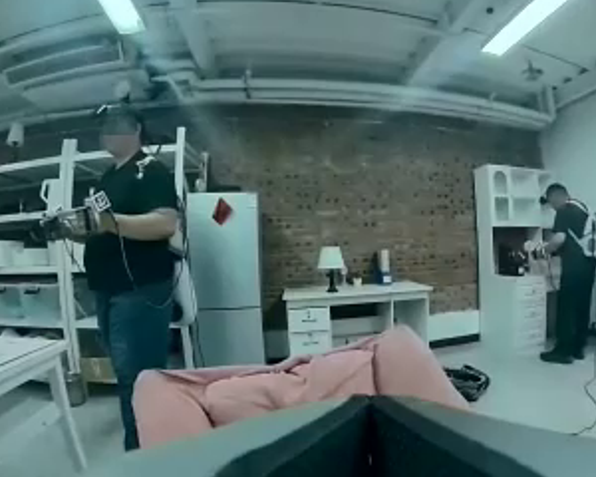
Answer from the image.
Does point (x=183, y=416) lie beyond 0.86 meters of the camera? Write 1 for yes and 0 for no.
0
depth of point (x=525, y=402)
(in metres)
It's 1.47 meters away.
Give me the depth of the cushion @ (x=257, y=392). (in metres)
Somewhere near 0.54 meters.
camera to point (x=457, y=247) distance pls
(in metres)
I'd estimate 2.91 meters.
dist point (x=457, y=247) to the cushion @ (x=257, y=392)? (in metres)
Close to 2.98 meters.
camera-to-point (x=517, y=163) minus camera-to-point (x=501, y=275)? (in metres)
My estimate is 0.47 meters.
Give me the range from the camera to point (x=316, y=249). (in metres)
Point (x=316, y=249) sits about 2.88 meters away.
